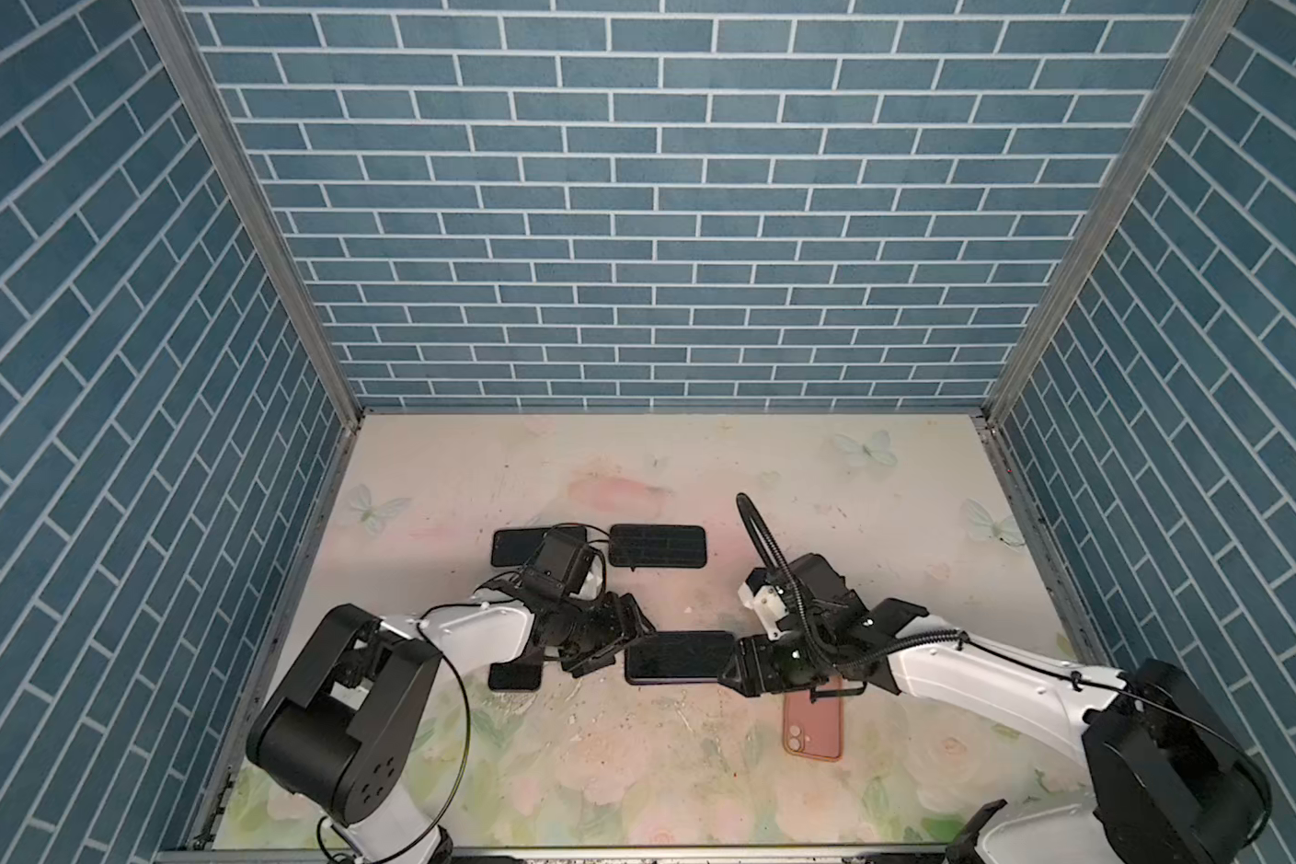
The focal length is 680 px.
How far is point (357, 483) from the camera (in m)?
1.138
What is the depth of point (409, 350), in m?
1.176
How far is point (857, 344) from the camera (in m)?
1.158
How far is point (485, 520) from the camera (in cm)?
108.5
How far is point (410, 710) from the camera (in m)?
0.480
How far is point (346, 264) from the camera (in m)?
1.042
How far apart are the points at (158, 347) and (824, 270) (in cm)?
89.7
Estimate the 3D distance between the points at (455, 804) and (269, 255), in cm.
80.6
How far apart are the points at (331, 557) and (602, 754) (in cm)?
52.1
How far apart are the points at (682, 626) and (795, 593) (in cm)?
31.6
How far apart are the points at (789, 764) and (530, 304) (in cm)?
77.8
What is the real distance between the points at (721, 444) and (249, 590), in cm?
77.1
